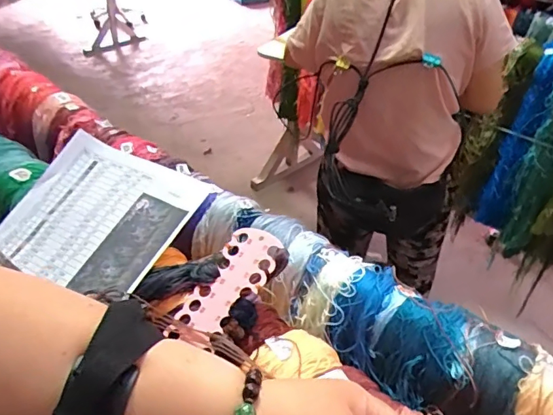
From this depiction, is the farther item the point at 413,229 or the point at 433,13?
the point at 413,229

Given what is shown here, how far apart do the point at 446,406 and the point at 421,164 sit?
0.674 metres

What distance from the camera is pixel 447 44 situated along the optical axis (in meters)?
0.914

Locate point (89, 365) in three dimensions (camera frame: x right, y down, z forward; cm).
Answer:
(-10.3, 8.7, 26.1)

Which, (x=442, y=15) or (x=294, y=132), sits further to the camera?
(x=294, y=132)

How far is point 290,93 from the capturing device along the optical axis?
2164mm

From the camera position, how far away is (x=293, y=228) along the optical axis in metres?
0.622

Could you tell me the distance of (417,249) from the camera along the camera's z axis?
1.320 meters

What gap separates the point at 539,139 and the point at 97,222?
1.405 m

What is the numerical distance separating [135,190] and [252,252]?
18.3cm

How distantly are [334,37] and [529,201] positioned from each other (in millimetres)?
971

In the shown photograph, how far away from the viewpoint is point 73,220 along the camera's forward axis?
1.784ft

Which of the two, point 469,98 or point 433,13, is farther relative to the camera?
point 469,98

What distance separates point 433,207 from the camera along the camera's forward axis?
112.0 cm

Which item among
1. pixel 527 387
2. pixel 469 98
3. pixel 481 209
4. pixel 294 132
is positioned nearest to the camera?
pixel 527 387

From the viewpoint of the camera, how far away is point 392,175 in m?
1.095

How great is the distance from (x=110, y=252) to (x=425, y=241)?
0.965 m

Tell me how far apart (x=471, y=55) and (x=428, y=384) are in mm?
697

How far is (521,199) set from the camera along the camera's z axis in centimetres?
155.3

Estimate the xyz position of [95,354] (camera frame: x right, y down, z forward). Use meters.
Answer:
(-0.101, 0.083, 0.266)

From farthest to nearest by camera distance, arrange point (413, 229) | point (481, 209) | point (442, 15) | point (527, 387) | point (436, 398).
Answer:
point (481, 209) > point (413, 229) > point (442, 15) > point (436, 398) > point (527, 387)

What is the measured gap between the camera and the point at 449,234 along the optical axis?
197.0 cm

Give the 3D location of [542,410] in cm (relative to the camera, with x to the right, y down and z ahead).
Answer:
(25.7, 19.5, 43.9)
